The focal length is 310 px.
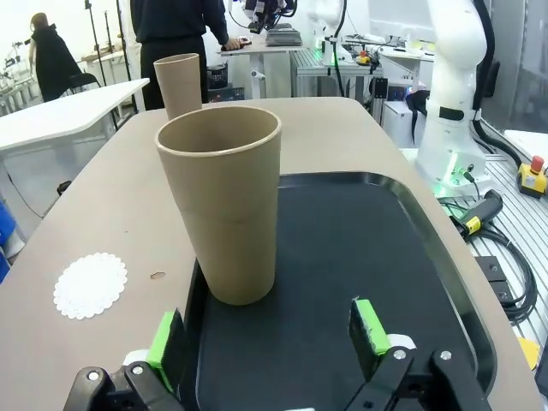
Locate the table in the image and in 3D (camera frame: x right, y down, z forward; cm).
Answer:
(112, 215), at (-22.1, 0.6, 40.1)

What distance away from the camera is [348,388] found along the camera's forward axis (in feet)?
0.673

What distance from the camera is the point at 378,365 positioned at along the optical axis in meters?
0.102

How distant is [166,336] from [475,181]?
0.768 meters

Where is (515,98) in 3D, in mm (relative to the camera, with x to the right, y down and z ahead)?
(2608, -1187, 2385)

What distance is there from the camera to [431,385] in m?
0.087

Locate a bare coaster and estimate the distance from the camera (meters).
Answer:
[90, 285], 0.300 meters

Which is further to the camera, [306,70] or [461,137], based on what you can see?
[306,70]

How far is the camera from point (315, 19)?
2082 millimetres

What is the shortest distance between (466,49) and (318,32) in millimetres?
1961

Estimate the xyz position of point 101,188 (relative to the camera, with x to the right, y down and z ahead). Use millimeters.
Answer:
(-277, -37, 462)

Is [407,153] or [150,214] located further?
[407,153]

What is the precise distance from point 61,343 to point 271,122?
0.928 ft

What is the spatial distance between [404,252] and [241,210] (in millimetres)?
207

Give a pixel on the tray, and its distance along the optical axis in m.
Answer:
[385,248], 0.322 m

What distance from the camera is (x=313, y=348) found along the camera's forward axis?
0.236 metres

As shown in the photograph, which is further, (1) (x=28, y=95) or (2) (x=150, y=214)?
(1) (x=28, y=95)

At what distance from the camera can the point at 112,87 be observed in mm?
1180

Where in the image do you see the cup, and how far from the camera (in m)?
(223, 201), 0.191 m

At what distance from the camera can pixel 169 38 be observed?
1263mm

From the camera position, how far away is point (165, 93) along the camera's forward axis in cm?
52.3
